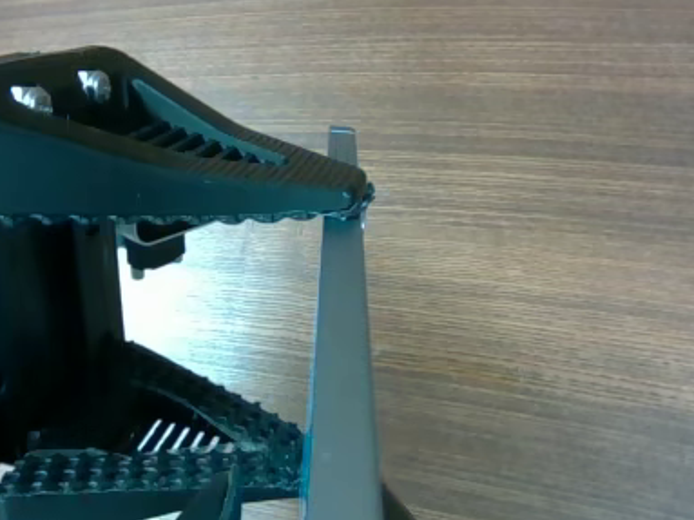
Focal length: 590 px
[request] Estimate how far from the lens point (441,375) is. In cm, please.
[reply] Approximately 37.0 centimetres
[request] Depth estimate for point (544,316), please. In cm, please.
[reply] Approximately 37.4 centimetres
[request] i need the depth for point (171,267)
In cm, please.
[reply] Approximately 42.1 centimetres
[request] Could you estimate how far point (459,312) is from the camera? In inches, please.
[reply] Approximately 15.0 inches
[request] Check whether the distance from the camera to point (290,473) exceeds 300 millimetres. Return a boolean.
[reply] False
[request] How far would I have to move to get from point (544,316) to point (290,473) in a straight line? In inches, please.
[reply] Approximately 10.6 inches
